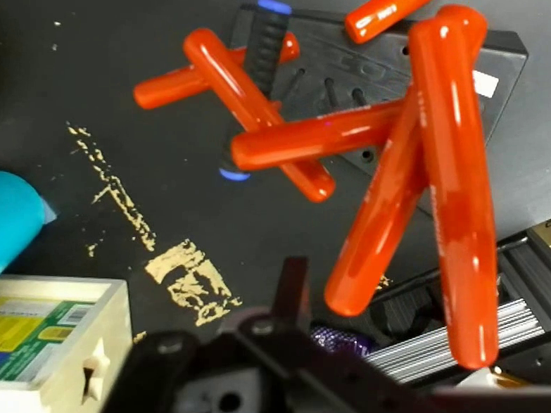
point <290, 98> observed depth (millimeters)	383
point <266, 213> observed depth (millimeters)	432
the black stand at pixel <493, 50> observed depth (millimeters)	341
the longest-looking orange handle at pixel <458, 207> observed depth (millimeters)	145
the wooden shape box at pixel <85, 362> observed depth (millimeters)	398
